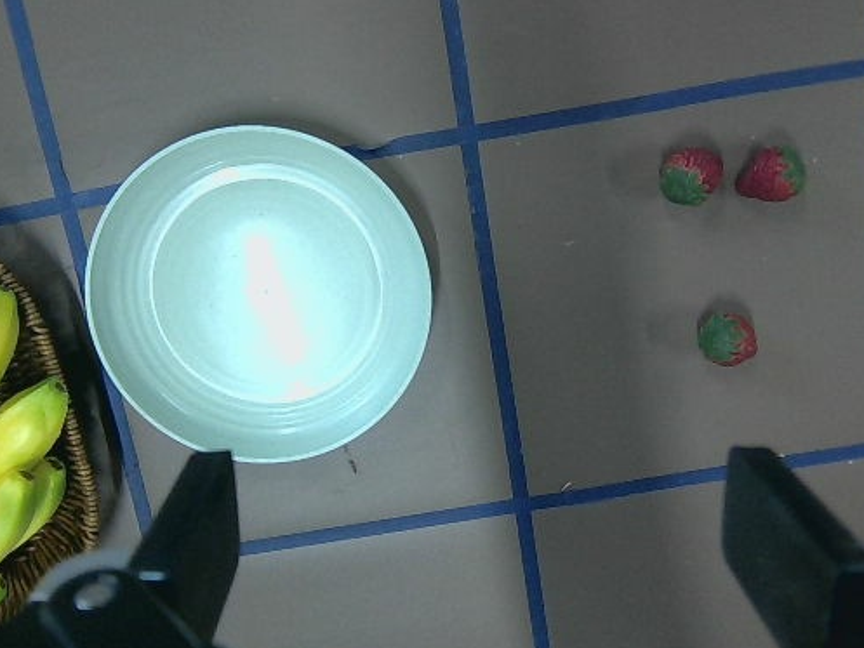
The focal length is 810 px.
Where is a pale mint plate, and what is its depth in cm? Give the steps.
Pixel: (258, 271)
Edges: (86, 294), (430, 294)
Size in pixels = 430 - 86 = 344 px
Actual size ≈ 19.5 cm
Distance from the camera = focal length · actual size / size in pixels = 810 · 19.5 / 344 = 45.9 cm
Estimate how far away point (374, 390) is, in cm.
48.0
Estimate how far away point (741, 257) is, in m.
0.484
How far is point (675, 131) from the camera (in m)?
0.468
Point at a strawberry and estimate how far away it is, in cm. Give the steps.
Pixel: (691, 174)
Edges: (659, 177), (720, 177)
Size in pixels = 720 - 659 = 61 px
Actual size ≈ 3.2 cm
Distance from the camera = focal length · actual size / size in pixels = 810 · 3.2 / 61 = 42.5 cm
